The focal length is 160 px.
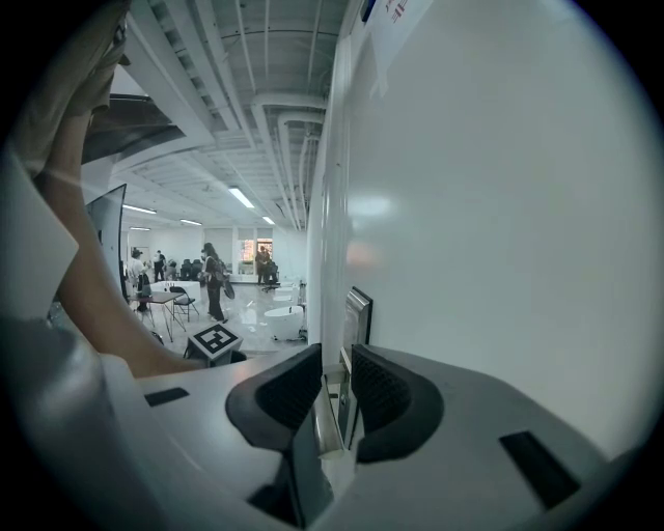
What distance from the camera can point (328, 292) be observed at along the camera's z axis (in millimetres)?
355

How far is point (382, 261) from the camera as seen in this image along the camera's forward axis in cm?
15.1

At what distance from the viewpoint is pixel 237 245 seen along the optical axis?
3.82 metres

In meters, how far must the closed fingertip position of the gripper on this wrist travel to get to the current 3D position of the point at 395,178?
0.15

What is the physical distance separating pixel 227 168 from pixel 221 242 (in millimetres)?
2402

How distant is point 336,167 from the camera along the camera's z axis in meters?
0.31

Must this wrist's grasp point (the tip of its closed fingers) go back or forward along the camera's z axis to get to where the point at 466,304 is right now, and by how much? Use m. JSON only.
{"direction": "back", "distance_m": 0.044}

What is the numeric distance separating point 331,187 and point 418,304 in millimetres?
326

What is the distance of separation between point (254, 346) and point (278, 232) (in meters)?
2.92

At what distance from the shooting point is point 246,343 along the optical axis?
7.425 feet

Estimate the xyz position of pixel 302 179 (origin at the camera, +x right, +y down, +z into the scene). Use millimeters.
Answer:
(-463, -1236, 1972)

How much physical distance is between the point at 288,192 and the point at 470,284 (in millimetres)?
2972

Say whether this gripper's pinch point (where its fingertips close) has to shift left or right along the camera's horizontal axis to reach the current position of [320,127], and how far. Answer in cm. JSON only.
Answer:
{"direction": "left", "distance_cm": 12.4}

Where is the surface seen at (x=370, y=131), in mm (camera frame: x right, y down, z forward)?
(46, -181, 164)

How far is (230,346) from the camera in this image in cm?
19.3

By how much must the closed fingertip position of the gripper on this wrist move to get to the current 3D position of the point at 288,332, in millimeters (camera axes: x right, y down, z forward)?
(-802, 1037, 2429)

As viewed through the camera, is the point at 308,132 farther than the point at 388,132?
Yes

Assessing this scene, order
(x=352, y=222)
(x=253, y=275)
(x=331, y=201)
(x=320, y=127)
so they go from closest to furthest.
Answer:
(x=352, y=222)
(x=331, y=201)
(x=320, y=127)
(x=253, y=275)

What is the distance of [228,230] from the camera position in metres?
3.69

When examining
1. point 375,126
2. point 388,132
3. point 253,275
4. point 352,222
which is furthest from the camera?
point 253,275

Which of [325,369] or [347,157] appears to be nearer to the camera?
[325,369]

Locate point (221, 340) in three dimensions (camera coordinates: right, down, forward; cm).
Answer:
(-17.3, 10.9, 19.5)

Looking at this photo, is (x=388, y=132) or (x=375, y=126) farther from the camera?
(x=375, y=126)

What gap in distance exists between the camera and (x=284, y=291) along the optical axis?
3.83 m

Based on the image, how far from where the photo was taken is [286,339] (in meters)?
2.54

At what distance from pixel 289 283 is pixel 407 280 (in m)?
4.52

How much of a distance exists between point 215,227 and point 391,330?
15.986 feet
